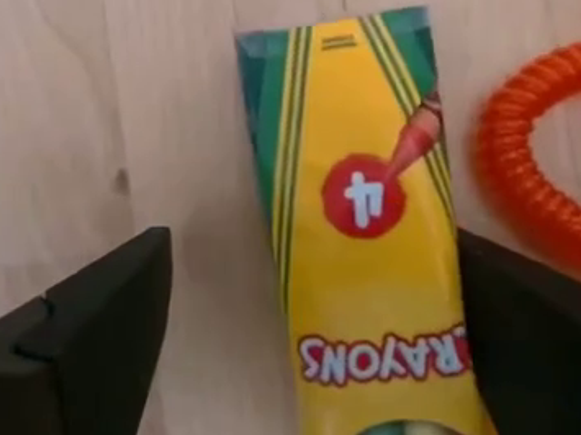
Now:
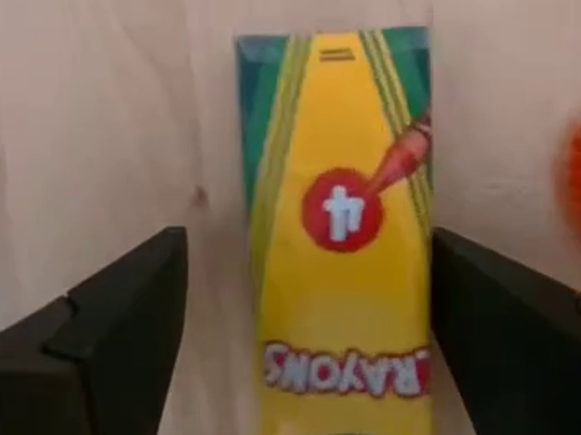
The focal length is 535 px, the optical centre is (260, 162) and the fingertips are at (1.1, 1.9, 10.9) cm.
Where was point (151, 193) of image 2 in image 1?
[73, 181]
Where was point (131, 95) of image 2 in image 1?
[53, 87]
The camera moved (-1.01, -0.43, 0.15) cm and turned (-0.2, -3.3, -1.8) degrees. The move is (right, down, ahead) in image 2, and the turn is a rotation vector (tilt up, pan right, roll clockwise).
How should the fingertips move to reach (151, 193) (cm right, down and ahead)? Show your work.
In image 1: (73, 181)
Lens distortion: small
With the camera's turn undone = (73, 181) rotated by (0.2, 3.3, 1.8) degrees = (106, 174)
Parallax in x = 106 - 151 = -45 px
Pixels from centre = 106 - 260 = -154 px
Depth = (focal length × move right - pixels from centre × move ahead) / parallax = (535 × (-1.01) - (-154) × 0.15) / (-45) = (-540.35 - (-23.1)) / (-45) = -517.25 / (-45) = 11.5 cm
Right of the camera = (x - centre x) × depth / focal length = (151 - 260) × 11.5 / 535 = -2.3 cm
Down from the camera = (y - centre y) × depth / focal length = (193 - 162) × 11.5 / 535 = 0.7 cm
Offset = (right, down, depth) - fingertips = (-2.3, 0.7, 11.5) - (1.1, 1.9, 10.9) = (-3.4, -1.2, 0.6) cm
Between the fingers? maybe
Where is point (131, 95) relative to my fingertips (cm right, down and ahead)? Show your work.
In image 1: (53, 87)
Lens distortion: small
With the camera's turn undone = (53, 87) rotated by (0.2, 3.3, 1.8) degrees = (90, 81)
Parallax in x = 90 - 131 = -41 px
Pixels from centre = 90 - 260 = -170 px
Depth = (focal length × move right - pixels from centre × move ahead) / parallax = (535 × (-1.01) - (-170) × 0.15) / (-41) = (-540.35 - (-25.5)) / (-41) = -514.85 / (-41) = 12.6 cm
Right of the camera = (x - centre x) × depth / focal length = (131 - 260) × 12.6 / 535 = -3.0 cm
Down from the camera = (y - centre y) × depth / focal length = (95 - 162) × 12.6 / 535 = -1.6 cm
Offset = (right, down, depth) - fingertips = (-3.0, -1.6, 12.6) - (1.1, 1.9, 10.9) = (-4.1, -3.5, 1.7) cm
Between the fingers? no
